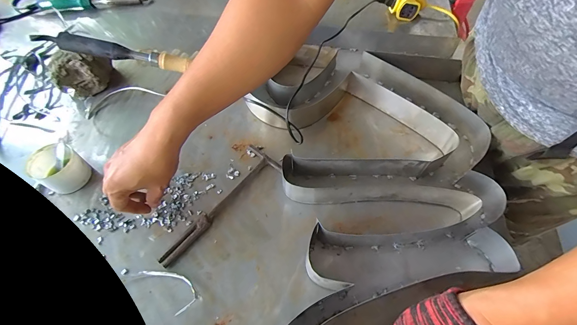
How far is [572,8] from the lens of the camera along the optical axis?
22.1 centimetres

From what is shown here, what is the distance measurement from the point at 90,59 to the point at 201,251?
0.439 meters

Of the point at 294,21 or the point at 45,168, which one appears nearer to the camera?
the point at 294,21

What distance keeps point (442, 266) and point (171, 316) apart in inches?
14.37

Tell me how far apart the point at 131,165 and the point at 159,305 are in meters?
0.186

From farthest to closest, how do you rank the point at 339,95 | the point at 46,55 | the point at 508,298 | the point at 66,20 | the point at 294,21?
the point at 66,20 → the point at 46,55 → the point at 339,95 → the point at 294,21 → the point at 508,298

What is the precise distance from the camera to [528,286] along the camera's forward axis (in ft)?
0.837

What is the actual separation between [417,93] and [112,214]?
1.855 feet

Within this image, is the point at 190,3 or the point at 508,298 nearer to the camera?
the point at 508,298

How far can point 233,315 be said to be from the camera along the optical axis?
0.365 meters

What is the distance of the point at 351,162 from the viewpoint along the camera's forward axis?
17.06 inches

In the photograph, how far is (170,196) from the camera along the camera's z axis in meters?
0.456

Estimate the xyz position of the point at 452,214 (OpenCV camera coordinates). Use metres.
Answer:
(0.249, 0.079, 0.435)

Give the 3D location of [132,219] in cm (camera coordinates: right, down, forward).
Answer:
(-23.8, 8.6, 43.7)

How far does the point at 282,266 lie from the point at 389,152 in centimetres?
26.3

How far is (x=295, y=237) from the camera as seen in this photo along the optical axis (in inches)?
16.49

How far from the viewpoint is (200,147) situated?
50.9cm

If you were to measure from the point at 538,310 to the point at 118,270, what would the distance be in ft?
1.554

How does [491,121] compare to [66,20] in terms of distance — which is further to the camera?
[66,20]

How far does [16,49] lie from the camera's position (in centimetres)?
66.8

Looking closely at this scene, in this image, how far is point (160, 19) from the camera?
2.439ft

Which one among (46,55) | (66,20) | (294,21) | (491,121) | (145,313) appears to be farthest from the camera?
(66,20)

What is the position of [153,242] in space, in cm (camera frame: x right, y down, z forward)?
(-19.7, 11.7, 42.0)
